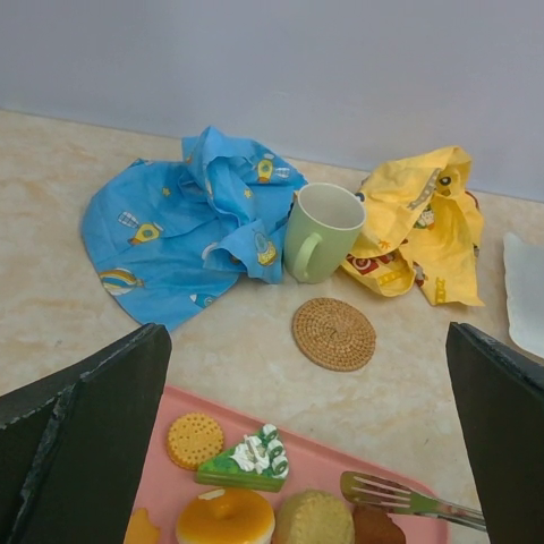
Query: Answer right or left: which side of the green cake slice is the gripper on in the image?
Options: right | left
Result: right
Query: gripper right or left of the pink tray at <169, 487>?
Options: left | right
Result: right
